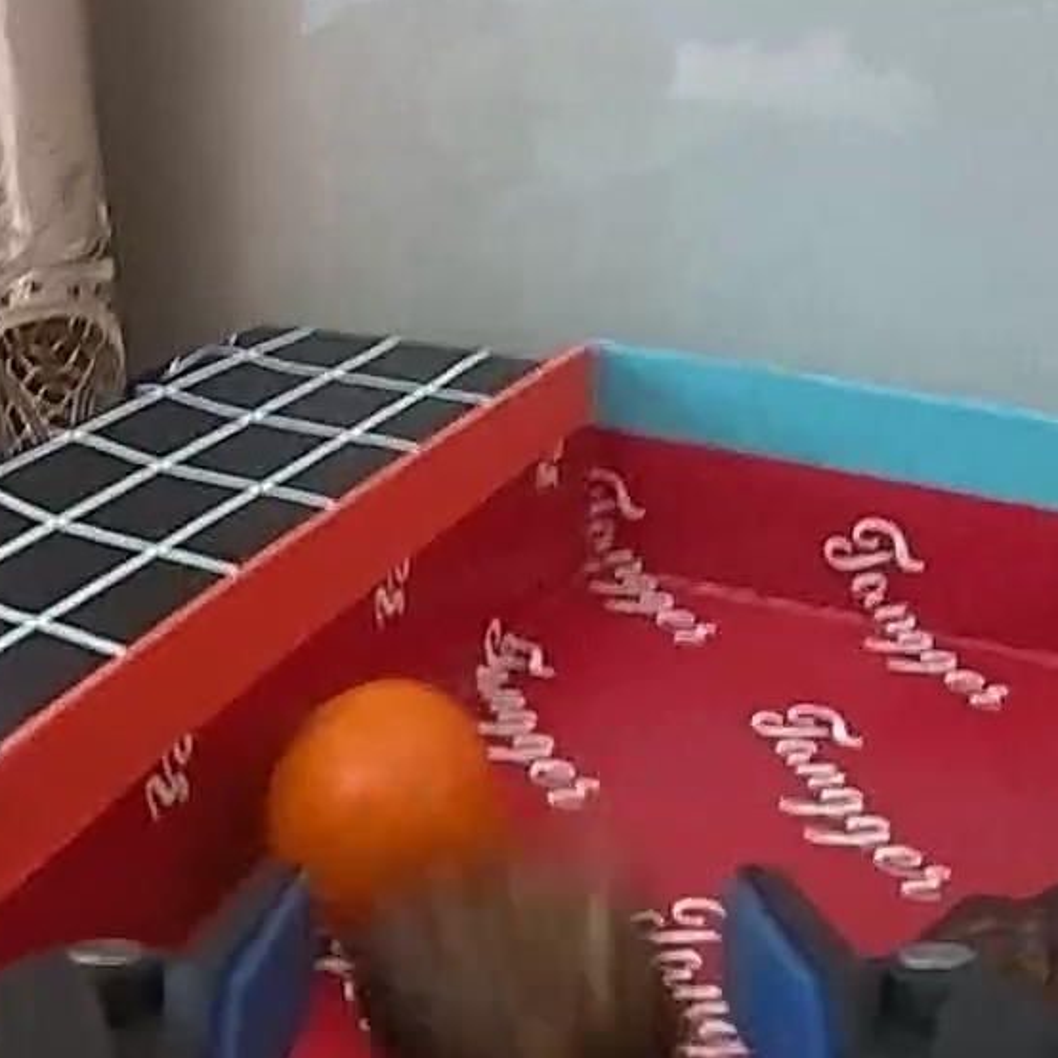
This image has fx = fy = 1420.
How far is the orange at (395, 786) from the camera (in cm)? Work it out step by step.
Actual size ≈ 3.9 cm
Edges: (264, 846), (487, 745)
Apparent size = sqrt((487 - 264)^2 + (846 - 745)^2) = 245 px
Depth = focal length * actual size / apparent size = 1420 * 3.9 / 245 = 22.6 cm
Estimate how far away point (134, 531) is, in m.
0.390
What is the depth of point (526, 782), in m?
0.276
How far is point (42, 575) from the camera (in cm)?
36.6
